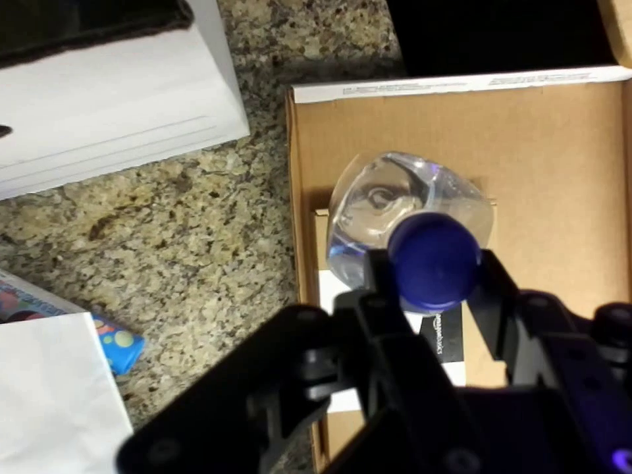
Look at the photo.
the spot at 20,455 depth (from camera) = 29.8 cm.
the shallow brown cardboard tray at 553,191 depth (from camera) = 44.4 cm.
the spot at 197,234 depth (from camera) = 44.5 cm.
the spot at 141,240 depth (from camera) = 44.4 cm.
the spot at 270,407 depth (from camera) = 9.8 cm.
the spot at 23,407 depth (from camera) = 31.2 cm.
